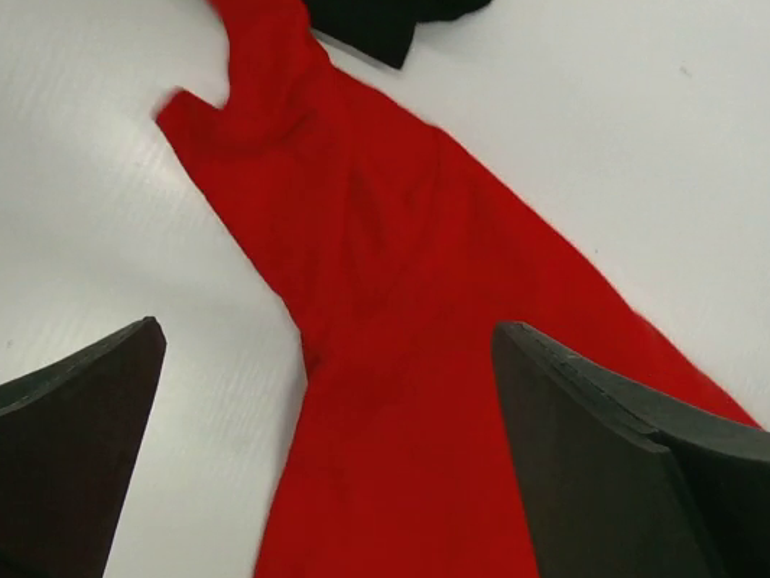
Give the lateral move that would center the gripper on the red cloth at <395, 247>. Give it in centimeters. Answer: Right: 2.7 centimeters
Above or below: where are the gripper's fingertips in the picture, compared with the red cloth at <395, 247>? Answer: Below
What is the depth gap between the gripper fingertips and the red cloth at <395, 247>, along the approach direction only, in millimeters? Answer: 114 millimeters
